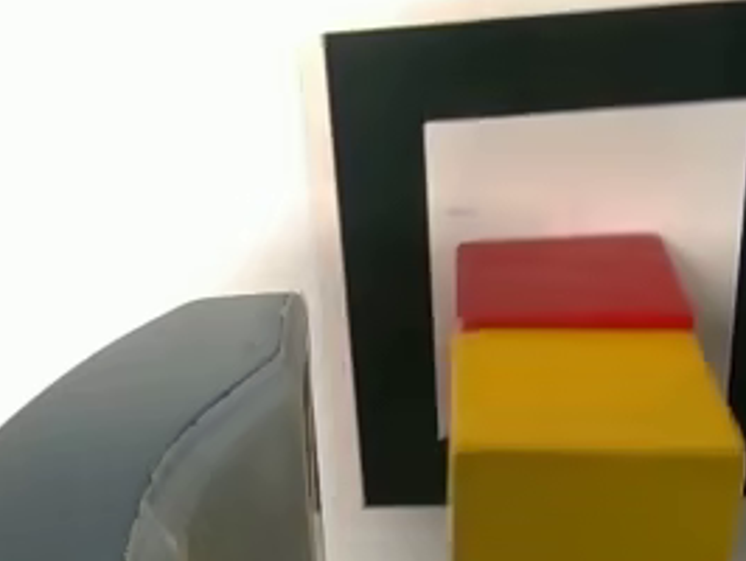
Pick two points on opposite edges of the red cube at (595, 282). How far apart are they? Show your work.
Real size ≈ 4.0 cm
Opposite edges: (455, 284), (682, 281)
Size in pixels = sqrt((682 - 455)^2 + (284 - 281)^2) = 227 px
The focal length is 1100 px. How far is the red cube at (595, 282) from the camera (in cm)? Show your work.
Distance = focal length * real size / size in pixels = 1100 * 4.0 / 227 = 19.4 cm
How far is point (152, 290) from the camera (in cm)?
23.6
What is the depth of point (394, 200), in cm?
22.1
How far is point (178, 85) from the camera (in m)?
0.215
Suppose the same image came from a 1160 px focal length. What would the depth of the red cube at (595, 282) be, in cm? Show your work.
Distance = focal length * real size / size in pixels = 1160 * 4.0 / 227 = 20.4 cm
